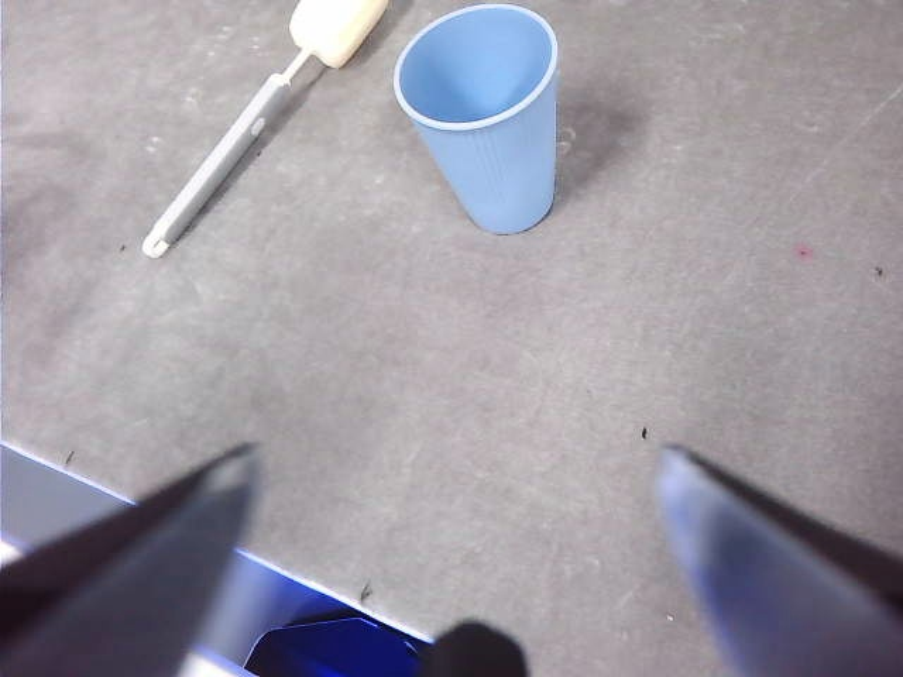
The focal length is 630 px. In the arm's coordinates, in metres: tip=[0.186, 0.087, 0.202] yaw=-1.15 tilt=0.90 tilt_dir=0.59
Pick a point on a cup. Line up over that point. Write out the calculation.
Cup: at (477, 74)
Going straight down, the gripper lands at: (543, 592)
Offset right in the picture ~ -0.016 m
Offset up in the picture ~ 0.263 m
Picture right, in the arm's axes = (cos(yaw), sin(yaw)) = (cos(-1.15), sin(-1.15)) = (0.408, -0.913)
Picture up, in the arm's axes = (-sin(yaw), cos(yaw)) = (0.913, 0.408)
Move = offset right * picture right + offset up * picture up = -0.016 * (0.408, -0.913) + 0.263 * (0.913, 0.408) = (0.234, 0.122) m
New position = tip + move = (0.186, 0.087) + (0.234, 0.122) = (0.420, 0.209) m
Distance to move = sqrt(0.234**2 + 0.122**2) = 0.264 m
Lined up before the move (within 0.02 m)? 0.264 >= 0.02, so no
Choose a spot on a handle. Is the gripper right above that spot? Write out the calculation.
Handle: at (271, 98)
Going straight down, the gripper lands at: (543, 592)
Offset right in the picture ~ -0.185 m
Offset up in the picture ~ 0.350 m
Picture right, in the arm's axes = (cos(yaw), sin(yaw)) = (cos(-1.15), sin(-1.15)) = (0.408, -0.913)
Picture up, in the arm's axes = (-sin(yaw), cos(yaw)) = (0.913, 0.408)
Move = offset right * picture right + offset up * picture up = -0.185 * (0.408, -0.913) + 0.350 * (0.913, 0.408) = (0.244, 0.312) m
New position = tip + move = (0.186, 0.087) + (0.244, 0.312) = (0.430, 0.399) m
Distance to move = sqrt(0.244**2 + 0.312**2) = 0.396 m
Lined up (within 0.02 m)? 0.396 >= 0.02, so no
